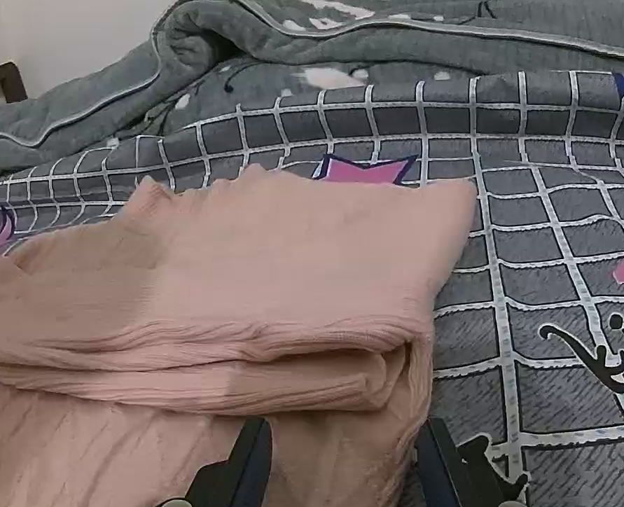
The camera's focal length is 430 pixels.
1. Next, the distance between point x=531, y=251 and point x=272, y=480.
1) 174 millimeters 2) 86 millimeters
1
2. How far is point x=530, y=237 located from point x=93, y=59?
1) 1975 millimeters 2) 3590 millimeters 3) 1087 millimeters
3
3. Tell me the distance between the camera and point x=490, y=350.
1) 226 millimeters 2) 67 millimeters 3) 151 millimeters 4) 100 millimeters
3
4. dist point x=15, y=84 to point x=406, y=481?
1) 1393 millimeters 2) 4585 millimeters 3) 2527 millimeters
1
5. Is it point x=406, y=481 or point x=93, y=59 that's closer to the camera?
1) point x=406, y=481 2) point x=93, y=59
1
6. what is distance of point x=15, y=84 to the camera
1) 1992 millimeters 2) 8133 millimeters 3) 986 millimeters 4) 4025 millimeters
3
7. How far into the scene is point x=530, y=237, counting from the camera?
1) 662 millimeters 2) 381 millimeters 3) 219 millimeters 4) 126 millimeters
3
8. How far into the scene is point x=272, y=480, counting from the camera?
1) 113 millimeters 2) 54 millimeters 3) 236 millimeters
1
